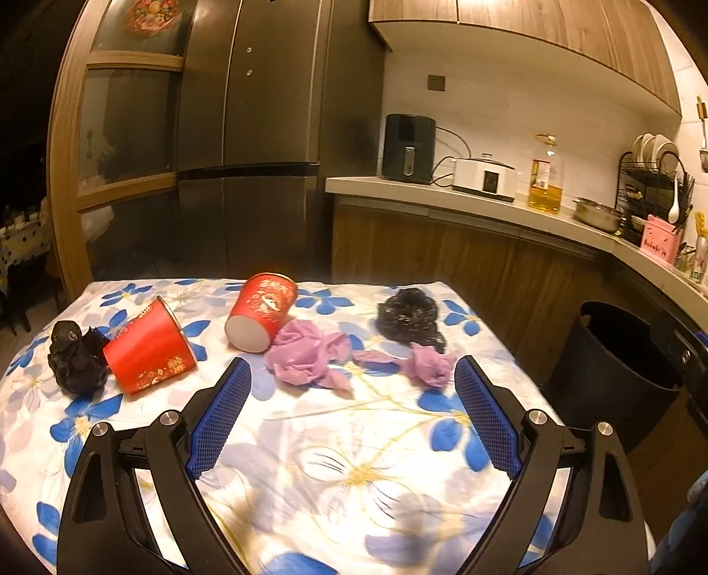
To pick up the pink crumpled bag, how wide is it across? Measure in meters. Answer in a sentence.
My estimate is 0.086 m.
